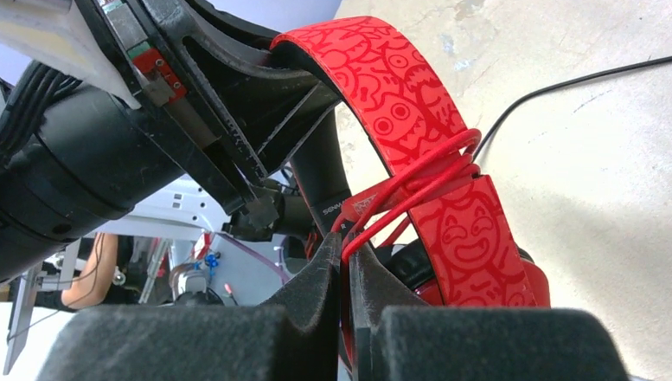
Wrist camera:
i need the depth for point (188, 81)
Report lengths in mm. roughly 126 mm
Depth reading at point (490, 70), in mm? roughly 381 mm
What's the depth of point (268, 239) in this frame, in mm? roughly 525 mm
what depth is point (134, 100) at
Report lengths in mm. roughly 116 mm
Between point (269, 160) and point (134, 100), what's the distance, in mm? roughly 86 mm
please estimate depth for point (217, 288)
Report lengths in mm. roughly 859 mm
